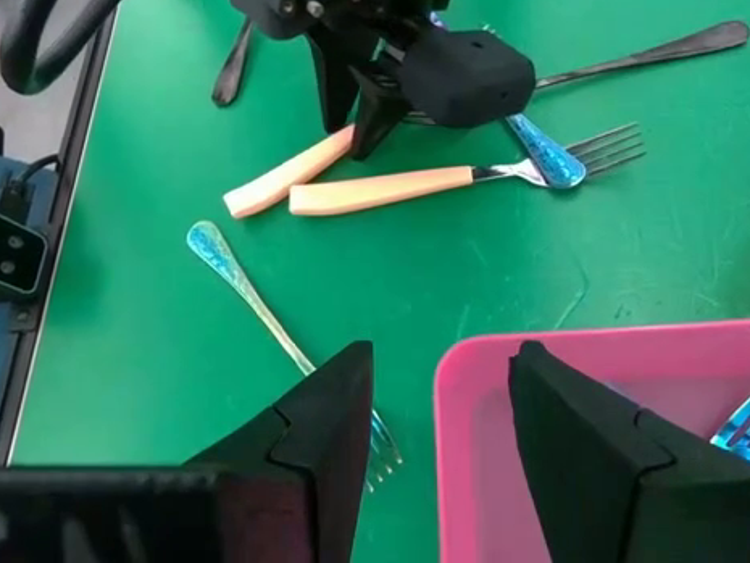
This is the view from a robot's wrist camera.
> If the pink tray located at (628,362) were pushed sideways toward the image's nearest edge, would it go left or right?
Right.
> If this photo were cropped to just its left half, would most of the pink tray located at (628,362) survive the crop?
No.
